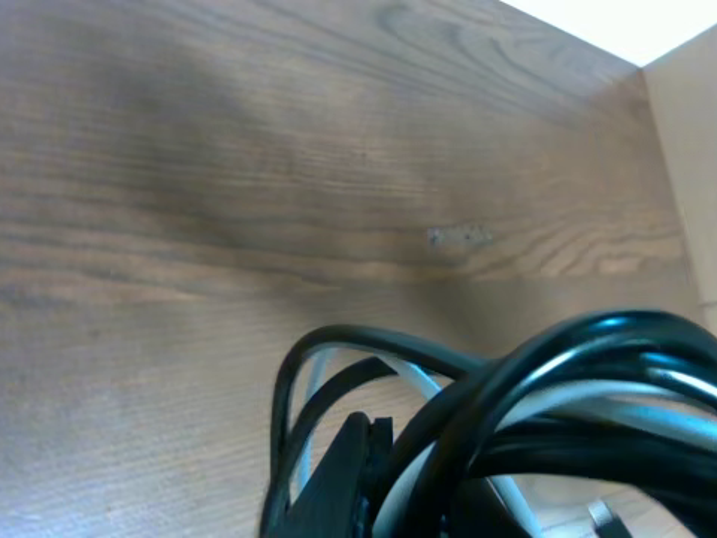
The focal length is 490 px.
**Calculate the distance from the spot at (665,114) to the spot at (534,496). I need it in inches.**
The distance is about 25.9 in.

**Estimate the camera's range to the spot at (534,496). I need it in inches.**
I'd say 17.1 in.

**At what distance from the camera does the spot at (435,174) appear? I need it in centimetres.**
Somewhere near 45.5 cm.

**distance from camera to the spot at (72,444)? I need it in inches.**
The camera is 10.5 in from the spot at (72,444).

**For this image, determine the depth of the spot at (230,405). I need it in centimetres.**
31.3 cm from the camera.

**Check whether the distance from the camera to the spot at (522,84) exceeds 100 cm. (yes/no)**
no

